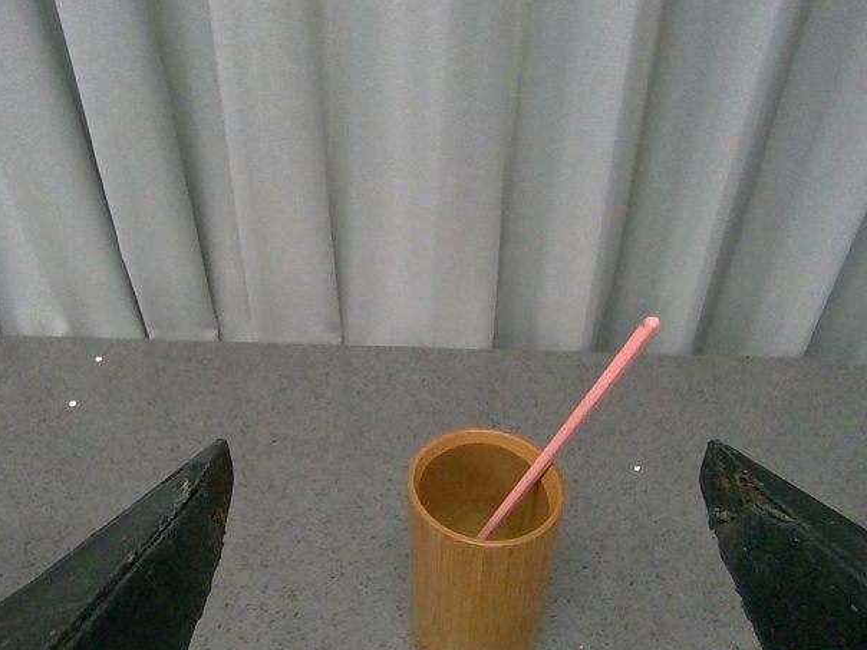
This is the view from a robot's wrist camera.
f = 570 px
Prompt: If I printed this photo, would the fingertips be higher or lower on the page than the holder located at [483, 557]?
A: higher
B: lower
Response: A

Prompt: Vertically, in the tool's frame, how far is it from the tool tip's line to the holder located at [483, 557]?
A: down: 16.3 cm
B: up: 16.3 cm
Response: A

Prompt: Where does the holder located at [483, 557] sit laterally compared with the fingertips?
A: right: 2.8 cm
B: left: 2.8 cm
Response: A

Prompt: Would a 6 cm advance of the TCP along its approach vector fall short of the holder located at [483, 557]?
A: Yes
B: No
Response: A

